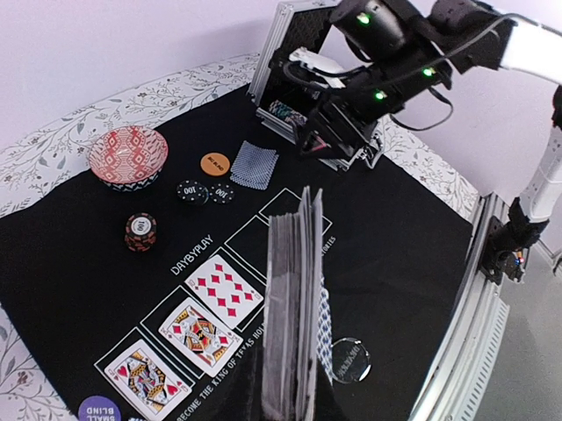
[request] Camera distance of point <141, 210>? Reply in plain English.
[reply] The z-distance from the camera to point <141, 210> is 0.394 metres.
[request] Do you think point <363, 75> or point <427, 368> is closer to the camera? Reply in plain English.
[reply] Between point <363, 75> and point <427, 368>, the one that comes first in depth is point <363, 75>.
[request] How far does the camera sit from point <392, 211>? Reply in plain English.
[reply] The estimated depth of point <392, 211> from the camera is 0.522 metres.
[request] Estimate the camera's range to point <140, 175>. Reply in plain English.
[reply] The camera sees point <140, 175> at a depth of 0.419 metres.
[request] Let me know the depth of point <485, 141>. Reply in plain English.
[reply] From the viewpoint of this photo, point <485, 141> is 0.643 metres away.
